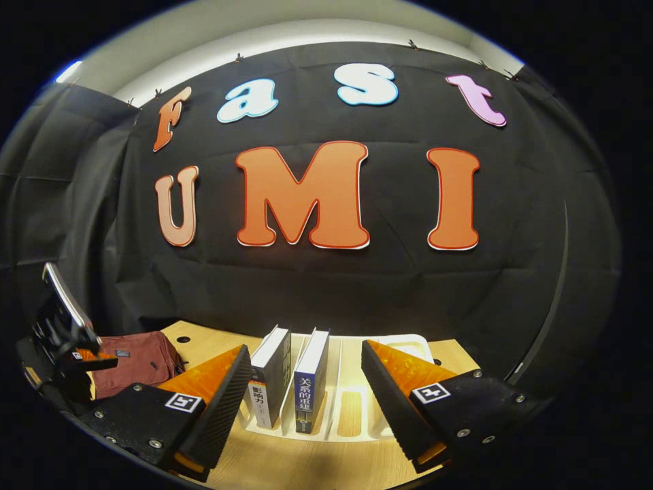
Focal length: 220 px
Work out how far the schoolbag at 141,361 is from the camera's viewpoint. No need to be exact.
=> 32 cm
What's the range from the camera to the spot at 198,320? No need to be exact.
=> 68 cm
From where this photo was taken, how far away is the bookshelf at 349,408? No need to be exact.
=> 34 cm
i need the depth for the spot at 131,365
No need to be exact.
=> 29 cm
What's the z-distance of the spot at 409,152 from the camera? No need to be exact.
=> 46 cm
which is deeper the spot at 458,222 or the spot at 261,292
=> the spot at 261,292
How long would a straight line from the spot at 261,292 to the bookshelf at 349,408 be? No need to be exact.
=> 43 cm
